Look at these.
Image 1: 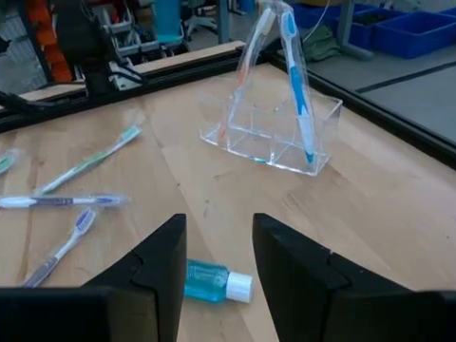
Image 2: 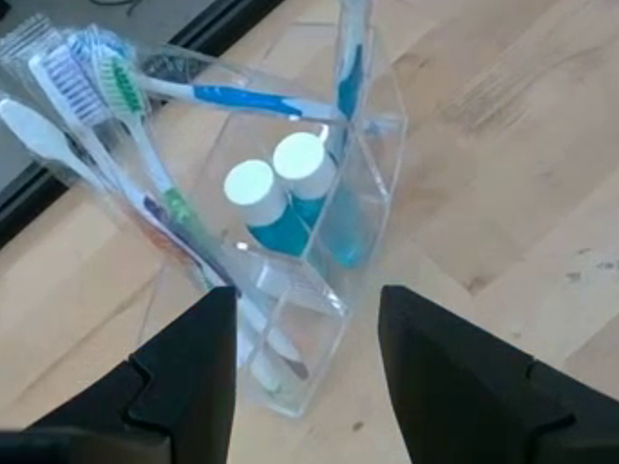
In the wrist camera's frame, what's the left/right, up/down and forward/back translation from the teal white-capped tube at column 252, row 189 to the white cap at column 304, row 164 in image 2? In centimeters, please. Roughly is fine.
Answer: 2 centimetres right, 1 centimetre up and 0 centimetres back
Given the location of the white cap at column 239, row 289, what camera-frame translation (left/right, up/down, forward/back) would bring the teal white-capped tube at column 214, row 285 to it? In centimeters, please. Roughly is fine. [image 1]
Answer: 2 centimetres right, 0 centimetres down and 0 centimetres back
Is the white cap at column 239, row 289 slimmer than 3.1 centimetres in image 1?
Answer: yes
